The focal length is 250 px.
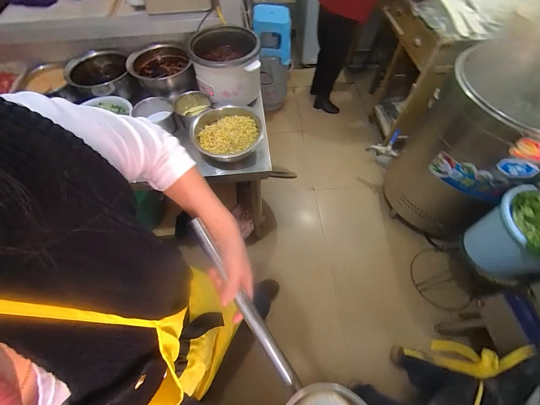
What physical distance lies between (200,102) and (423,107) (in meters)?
1.289

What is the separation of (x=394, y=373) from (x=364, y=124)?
5.914 feet

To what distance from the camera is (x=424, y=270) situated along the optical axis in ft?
4.984

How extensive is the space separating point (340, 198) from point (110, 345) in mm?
1745

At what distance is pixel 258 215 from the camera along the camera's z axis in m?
1.435

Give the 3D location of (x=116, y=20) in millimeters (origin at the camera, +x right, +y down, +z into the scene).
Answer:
(-630, -746, 1007)

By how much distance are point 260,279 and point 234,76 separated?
3.608 ft

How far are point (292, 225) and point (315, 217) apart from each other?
0.178m

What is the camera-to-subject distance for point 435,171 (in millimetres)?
1240

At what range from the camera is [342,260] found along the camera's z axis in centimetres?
170.9

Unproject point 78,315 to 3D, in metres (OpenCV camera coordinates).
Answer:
(-0.148, 0.088, 0.190)

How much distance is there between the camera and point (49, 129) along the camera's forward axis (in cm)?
17.4

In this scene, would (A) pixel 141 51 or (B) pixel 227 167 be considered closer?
(B) pixel 227 167

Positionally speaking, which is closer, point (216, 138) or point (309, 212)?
point (216, 138)

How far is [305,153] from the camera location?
202.8cm

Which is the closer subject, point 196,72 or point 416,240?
point 196,72

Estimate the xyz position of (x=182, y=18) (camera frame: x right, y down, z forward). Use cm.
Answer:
(-36.3, -76.6, 102.6)

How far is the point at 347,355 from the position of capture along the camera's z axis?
1393 millimetres

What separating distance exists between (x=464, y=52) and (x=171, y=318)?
1.668 meters

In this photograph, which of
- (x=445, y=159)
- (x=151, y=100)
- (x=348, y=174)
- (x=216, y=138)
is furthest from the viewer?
(x=348, y=174)

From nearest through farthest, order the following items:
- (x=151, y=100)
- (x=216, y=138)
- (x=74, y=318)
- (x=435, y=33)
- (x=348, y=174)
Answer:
(x=74, y=318), (x=216, y=138), (x=151, y=100), (x=435, y=33), (x=348, y=174)

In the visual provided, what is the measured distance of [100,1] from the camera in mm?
1167

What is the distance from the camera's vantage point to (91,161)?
19.5 cm
